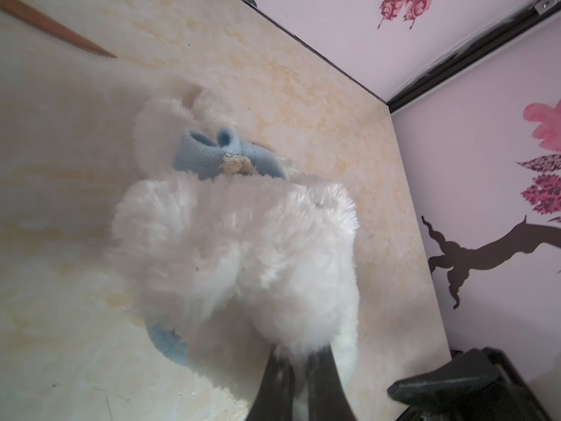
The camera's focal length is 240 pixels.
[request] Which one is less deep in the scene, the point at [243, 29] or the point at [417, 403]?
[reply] the point at [417, 403]
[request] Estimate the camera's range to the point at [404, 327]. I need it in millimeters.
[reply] 482 mm
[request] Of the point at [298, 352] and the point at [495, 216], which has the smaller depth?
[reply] the point at [298, 352]
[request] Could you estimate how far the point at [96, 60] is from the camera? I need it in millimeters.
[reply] 258 mm
